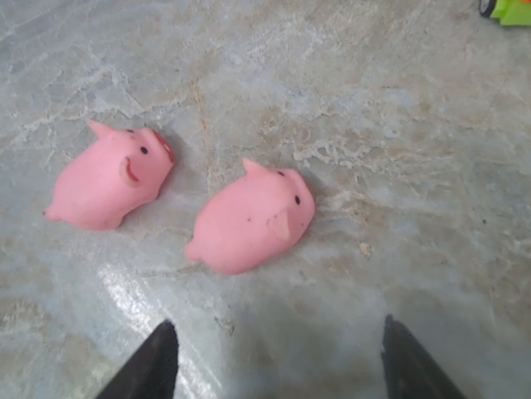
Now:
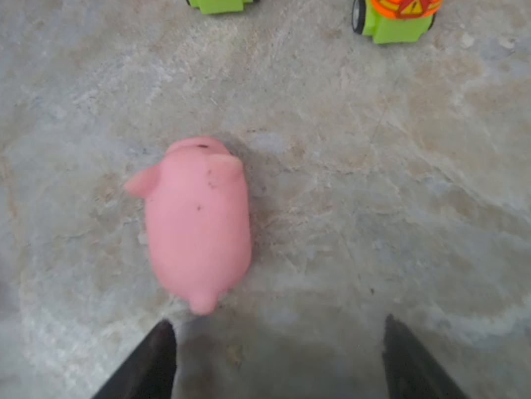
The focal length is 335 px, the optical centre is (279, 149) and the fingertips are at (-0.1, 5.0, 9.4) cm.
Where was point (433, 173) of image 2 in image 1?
out of view
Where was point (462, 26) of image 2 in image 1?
out of view
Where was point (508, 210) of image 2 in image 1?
out of view
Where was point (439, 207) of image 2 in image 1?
out of view
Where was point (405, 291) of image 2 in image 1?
[514, 226]
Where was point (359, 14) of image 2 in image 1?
out of view
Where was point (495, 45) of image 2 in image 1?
out of view
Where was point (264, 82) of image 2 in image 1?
[399, 50]
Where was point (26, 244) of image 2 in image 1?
[212, 149]
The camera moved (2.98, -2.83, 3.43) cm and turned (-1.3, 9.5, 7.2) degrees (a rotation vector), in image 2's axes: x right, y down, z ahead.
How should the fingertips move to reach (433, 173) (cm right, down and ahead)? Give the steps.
In image 1: out of view, so can't triangulate
Depth by eye ≈ 12.0 cm
Right of the camera = (x - centre x) × depth / focal length = (433 - 279) × 12.0 / 335 = 5.5 cm
Down from the camera = (y - centre y) × depth / focal length = (173 - 149) × 12.0 / 335 = 0.9 cm
Offset = (right, down, depth) - fingertips = (5.5, 0.9, 12.0) - (-0.1, 5.0, 9.4) = (5.6, -4.1, 2.6) cm
Between the fingers? no
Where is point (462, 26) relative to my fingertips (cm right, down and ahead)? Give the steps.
In image 1: out of view, so can't triangulate
Depth by eye ≈ 14.0 cm
Right of the camera ≈ 7.7 cm
Down from the camera ≈ -4.8 cm
Offset = (right, down, depth) - fingertips = (7.7, -4.8, 14.0) - (-0.1, 5.0, 9.4) = (7.8, -9.8, 4.6) cm
Between the fingers? no
